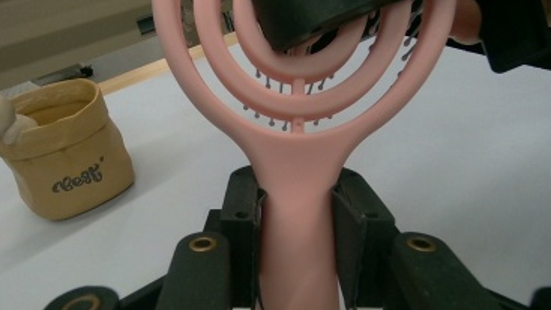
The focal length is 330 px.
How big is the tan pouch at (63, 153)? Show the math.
Real size ≈ 9.9 cm
Opposite edges: (33, 91), (89, 208)
Apparent size = √((89 − 33)² + (208 − 91)²) = 130 px
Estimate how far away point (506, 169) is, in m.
0.24
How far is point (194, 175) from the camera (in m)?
0.27
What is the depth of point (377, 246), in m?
0.07
